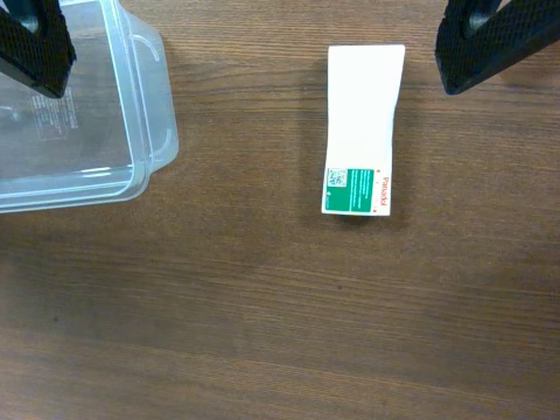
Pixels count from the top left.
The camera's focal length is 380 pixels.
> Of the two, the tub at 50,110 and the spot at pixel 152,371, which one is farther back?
The spot at pixel 152,371.
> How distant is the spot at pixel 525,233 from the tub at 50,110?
Approximately 16.3 inches.
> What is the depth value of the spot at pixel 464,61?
Approximately 3.4 inches.
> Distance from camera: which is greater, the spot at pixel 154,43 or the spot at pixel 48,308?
The spot at pixel 48,308.
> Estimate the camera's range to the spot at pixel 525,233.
Approximately 12.5 inches.
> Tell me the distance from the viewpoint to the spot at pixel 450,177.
Approximately 12.2 inches.
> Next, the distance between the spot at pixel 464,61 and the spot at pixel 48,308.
Approximately 17.0 inches.
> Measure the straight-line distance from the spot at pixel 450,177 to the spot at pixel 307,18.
Approximately 6.5 inches.
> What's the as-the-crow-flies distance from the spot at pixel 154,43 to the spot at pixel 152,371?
Approximately 12.6 inches.
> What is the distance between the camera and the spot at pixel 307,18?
Approximately 11.2 inches.
